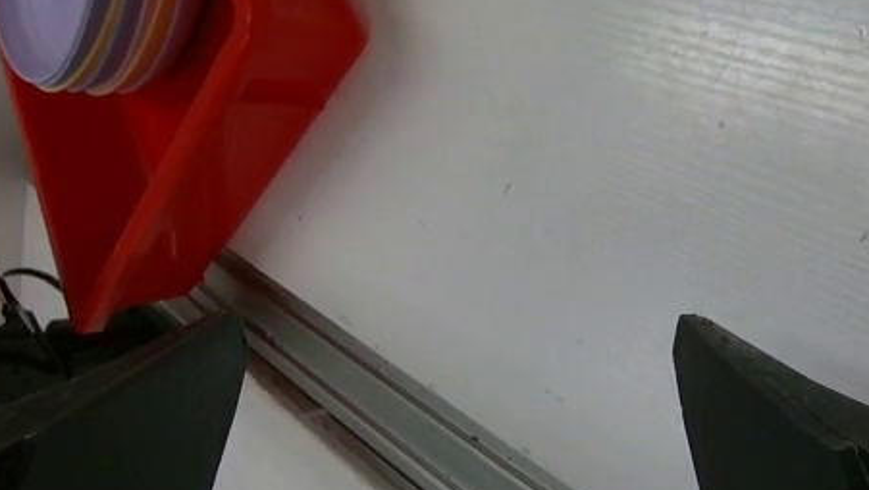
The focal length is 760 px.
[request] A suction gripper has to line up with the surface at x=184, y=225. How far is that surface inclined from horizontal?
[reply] ~77°.
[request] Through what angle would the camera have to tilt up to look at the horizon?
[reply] ~43°.
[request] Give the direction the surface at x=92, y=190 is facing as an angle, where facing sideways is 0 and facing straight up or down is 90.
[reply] ~7°.
